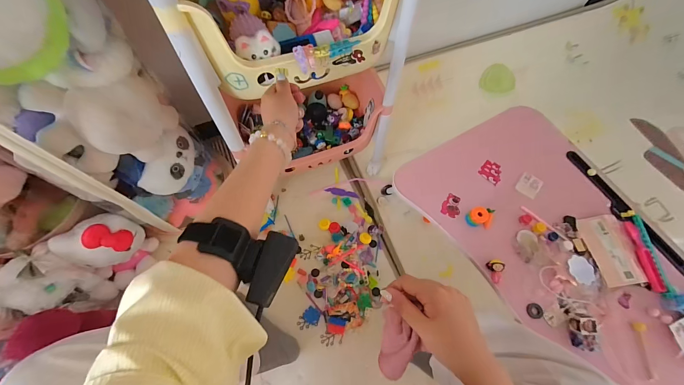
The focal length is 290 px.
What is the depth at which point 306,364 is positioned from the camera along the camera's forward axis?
0.681 metres

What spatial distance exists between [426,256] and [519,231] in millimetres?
299

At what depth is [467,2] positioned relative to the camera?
86.8cm

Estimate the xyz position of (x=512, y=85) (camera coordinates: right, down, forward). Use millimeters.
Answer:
(608, -382, 1041)

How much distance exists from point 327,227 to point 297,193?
5.39 inches

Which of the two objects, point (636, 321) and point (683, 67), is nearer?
point (636, 321)

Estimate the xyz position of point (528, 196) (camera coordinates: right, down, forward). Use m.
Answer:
(0.367, 0.008, 0.576)

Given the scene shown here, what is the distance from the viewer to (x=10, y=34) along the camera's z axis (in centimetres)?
31.1

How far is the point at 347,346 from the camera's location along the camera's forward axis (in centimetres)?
69.6

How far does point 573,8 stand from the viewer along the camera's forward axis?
115.7 centimetres

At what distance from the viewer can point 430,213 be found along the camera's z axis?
0.556 m

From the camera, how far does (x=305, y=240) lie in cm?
79.5

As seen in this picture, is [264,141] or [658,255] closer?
[264,141]

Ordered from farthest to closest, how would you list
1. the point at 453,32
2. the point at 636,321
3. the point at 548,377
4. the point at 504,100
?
1. the point at 504,100
2. the point at 453,32
3. the point at 636,321
4. the point at 548,377

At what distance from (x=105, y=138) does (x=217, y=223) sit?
13.48 inches

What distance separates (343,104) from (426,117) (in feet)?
1.264

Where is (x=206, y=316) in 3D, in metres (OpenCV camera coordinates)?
(-0.098, 0.090, 0.212)

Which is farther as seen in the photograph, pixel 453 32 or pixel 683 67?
pixel 683 67

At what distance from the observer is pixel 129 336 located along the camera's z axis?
0.193 meters

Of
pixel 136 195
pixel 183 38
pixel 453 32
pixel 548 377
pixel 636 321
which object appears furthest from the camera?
pixel 453 32

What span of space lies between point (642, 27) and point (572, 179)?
1.054 metres

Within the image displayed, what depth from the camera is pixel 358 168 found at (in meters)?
0.882

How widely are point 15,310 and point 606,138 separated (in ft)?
5.175
